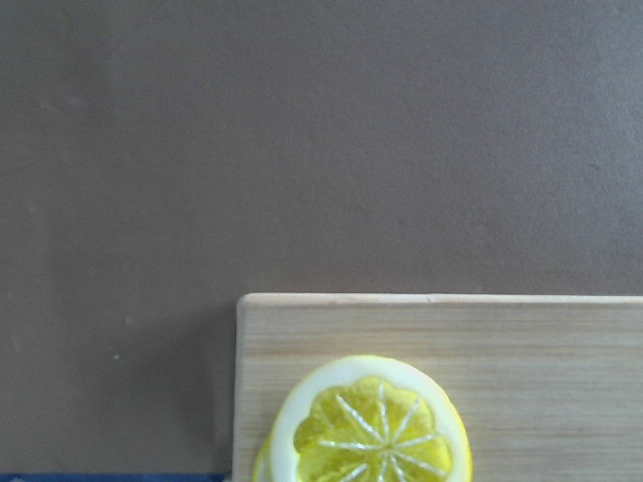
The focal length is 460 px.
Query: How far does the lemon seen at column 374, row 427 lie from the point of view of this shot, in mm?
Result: 135
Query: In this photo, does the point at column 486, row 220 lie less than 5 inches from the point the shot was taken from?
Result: Nope
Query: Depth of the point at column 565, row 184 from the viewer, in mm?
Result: 174
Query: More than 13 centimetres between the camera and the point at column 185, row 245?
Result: Yep
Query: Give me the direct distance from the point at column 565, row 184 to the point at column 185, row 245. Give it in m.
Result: 0.144
